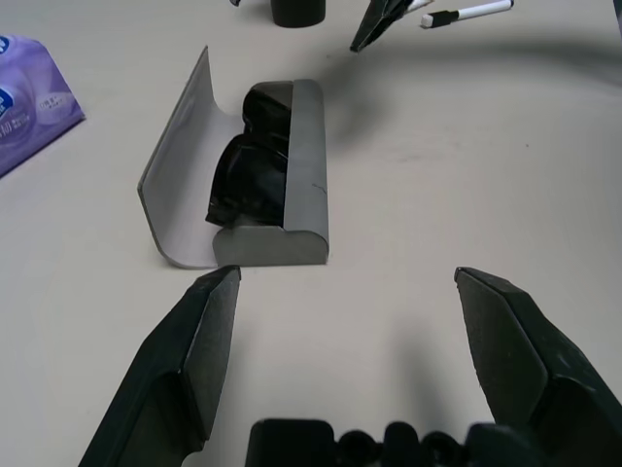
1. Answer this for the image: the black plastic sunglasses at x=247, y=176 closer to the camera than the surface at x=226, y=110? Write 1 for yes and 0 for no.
1
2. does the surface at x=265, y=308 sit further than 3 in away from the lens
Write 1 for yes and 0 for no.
1
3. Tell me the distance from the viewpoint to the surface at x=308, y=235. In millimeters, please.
184 mm.
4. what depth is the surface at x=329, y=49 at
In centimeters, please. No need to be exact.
37 cm.
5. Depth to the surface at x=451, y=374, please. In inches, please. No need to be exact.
6 in.
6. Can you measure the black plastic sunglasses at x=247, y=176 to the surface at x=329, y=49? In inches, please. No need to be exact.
10 in.
